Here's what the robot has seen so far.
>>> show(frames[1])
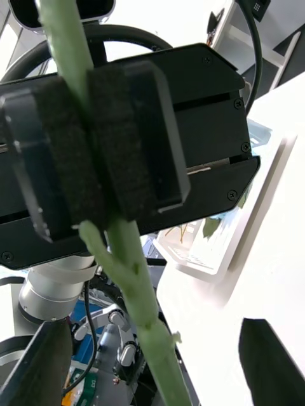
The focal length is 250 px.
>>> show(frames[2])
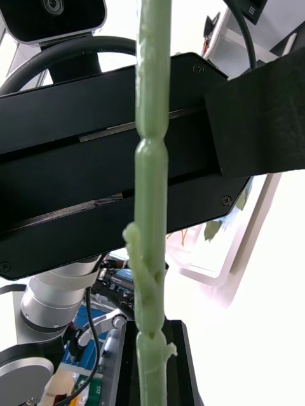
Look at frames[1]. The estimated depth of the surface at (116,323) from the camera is 244 cm.
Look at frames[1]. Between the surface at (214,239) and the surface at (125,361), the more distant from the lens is the surface at (125,361).
